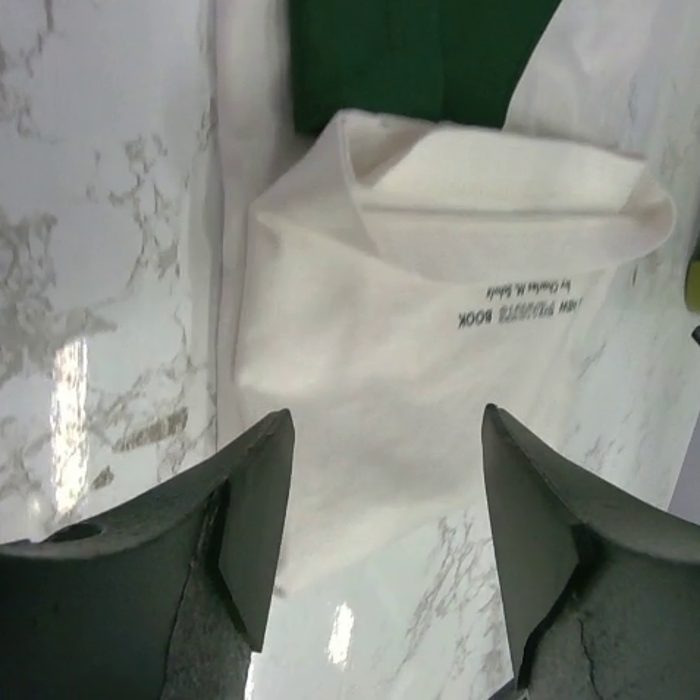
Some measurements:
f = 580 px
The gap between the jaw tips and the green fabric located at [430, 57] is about 134 mm.
